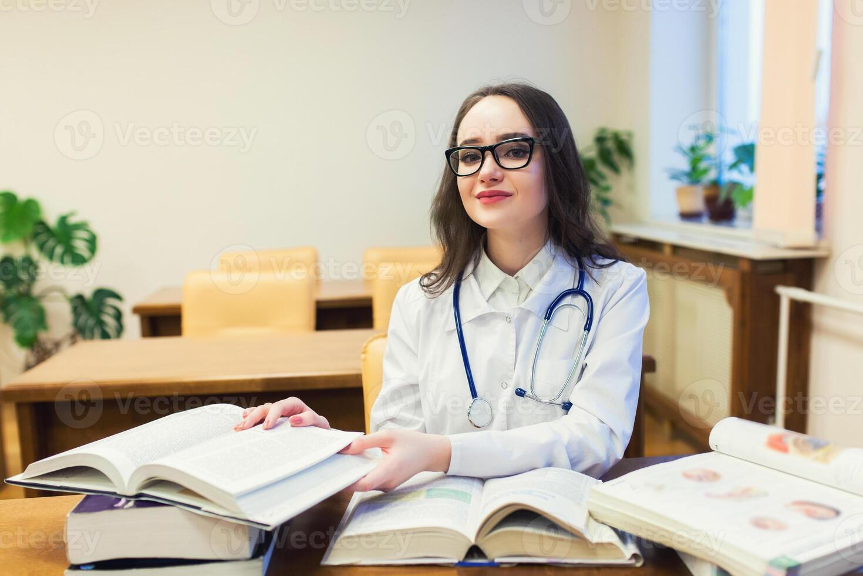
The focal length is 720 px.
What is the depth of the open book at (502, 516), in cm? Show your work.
Edges: (324, 554), (641, 554)
Physical size ≈ 35.7 cm
Size in the image = 641 − 324 = 317 px
Depth = focal length × physical size / size in the image = 720 × 35.7 / 317 = 81.1 cm
